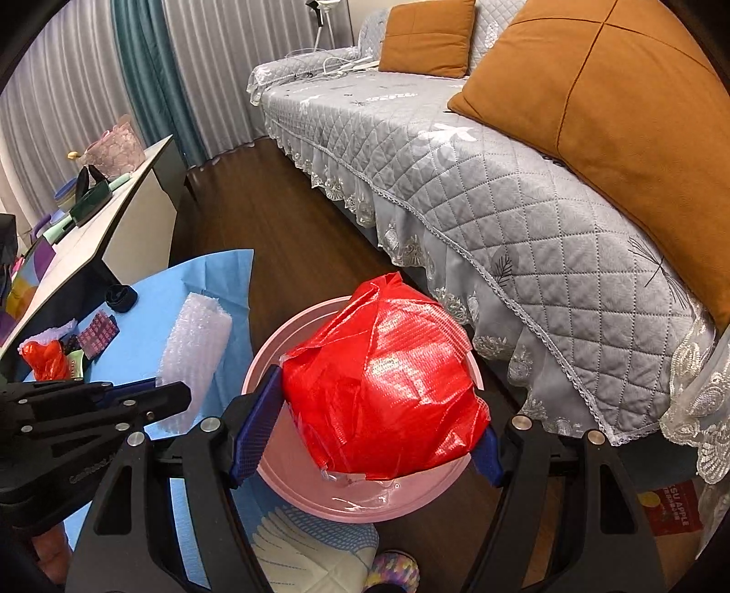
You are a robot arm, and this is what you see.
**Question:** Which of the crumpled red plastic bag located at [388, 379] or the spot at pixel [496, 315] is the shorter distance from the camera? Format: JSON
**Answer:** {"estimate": "crumpled red plastic bag located at [388, 379]"}

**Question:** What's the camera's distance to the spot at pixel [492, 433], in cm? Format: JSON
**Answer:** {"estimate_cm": 7.2}

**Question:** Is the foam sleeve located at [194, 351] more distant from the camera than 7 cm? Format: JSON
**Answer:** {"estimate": true}

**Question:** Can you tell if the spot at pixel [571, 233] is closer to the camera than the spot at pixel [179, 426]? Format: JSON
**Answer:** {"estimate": false}

